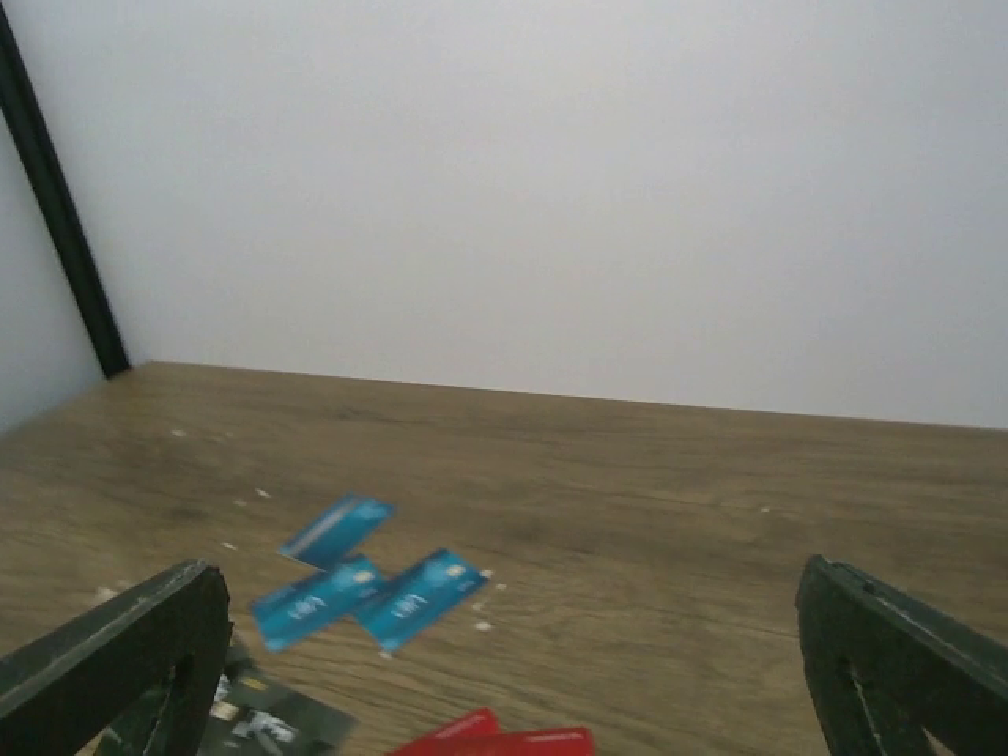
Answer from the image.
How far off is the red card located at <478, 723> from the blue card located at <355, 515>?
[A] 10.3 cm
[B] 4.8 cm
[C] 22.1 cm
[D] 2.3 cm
C
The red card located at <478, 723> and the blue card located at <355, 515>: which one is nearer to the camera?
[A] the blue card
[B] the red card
B
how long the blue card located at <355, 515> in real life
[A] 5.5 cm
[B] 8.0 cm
B
